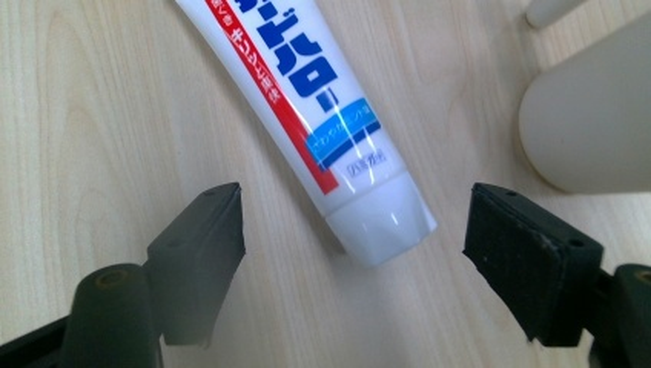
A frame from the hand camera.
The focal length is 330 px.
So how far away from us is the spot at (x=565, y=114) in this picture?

143 millimeters

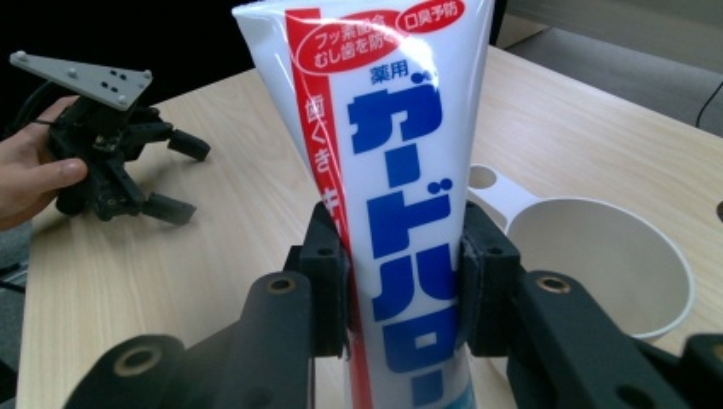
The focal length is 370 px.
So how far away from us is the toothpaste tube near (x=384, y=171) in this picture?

78 millimeters

